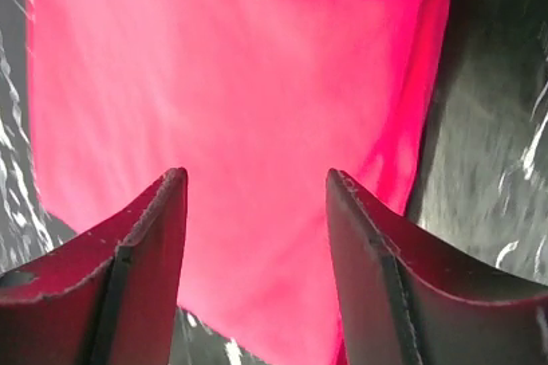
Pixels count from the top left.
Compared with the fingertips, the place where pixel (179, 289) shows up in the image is lower.
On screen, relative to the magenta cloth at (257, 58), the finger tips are lower.
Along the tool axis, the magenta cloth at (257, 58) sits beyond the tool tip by 3.2 in.
